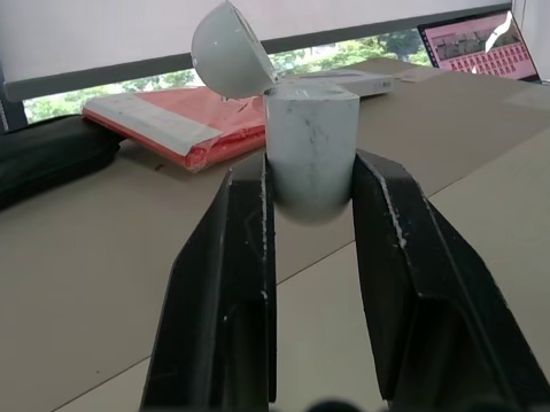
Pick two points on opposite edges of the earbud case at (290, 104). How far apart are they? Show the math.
Actual size: about 5.2 cm
Opposite edges: (228, 1), (348, 200)
Apparent size = sqrt((348 - 228)^2 + (200 - 1)^2) = 232 px
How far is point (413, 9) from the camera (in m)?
1.001
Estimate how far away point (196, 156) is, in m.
0.401
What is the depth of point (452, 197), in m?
0.361
